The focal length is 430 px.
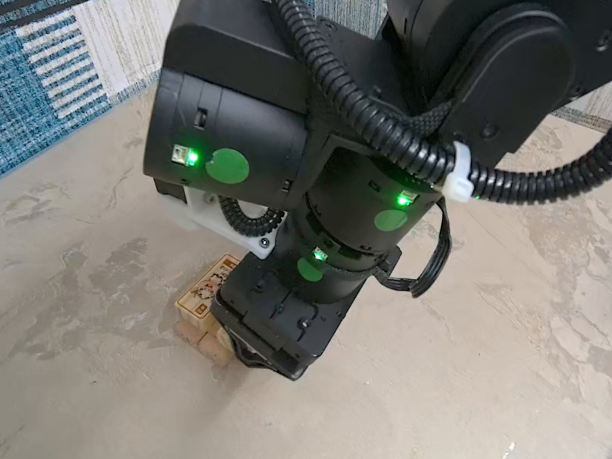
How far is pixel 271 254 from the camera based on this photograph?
254 millimetres

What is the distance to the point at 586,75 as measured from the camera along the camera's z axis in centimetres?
13.2

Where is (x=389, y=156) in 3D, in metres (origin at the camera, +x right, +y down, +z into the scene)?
(0.027, -0.022, 0.131)

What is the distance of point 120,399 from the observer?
347mm

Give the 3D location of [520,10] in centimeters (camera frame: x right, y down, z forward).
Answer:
(6.1, -5.9, 11.4)

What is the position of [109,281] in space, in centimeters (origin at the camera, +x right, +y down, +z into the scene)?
(-17.4, 4.4, 41.9)

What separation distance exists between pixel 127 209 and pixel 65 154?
0.12 metres

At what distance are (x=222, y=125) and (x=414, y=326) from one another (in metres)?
0.28

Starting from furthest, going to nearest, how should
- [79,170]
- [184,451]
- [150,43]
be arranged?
[150,43] → [79,170] → [184,451]

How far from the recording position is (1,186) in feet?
1.66

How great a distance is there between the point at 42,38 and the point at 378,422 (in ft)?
1.75

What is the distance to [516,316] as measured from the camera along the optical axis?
1.233ft

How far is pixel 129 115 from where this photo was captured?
0.59 meters

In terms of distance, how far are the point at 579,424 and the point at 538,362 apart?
0.05 m

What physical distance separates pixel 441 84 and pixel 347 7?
2.246 ft

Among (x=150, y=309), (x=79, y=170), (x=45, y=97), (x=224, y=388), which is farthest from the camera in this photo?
(x=45, y=97)

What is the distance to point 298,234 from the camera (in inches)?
8.81

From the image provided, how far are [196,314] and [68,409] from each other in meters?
0.11

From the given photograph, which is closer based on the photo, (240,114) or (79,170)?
(240,114)

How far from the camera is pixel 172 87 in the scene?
14.9cm

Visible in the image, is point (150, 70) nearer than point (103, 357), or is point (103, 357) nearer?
point (103, 357)

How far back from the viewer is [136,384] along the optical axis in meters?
0.35

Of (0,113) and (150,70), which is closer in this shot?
(0,113)
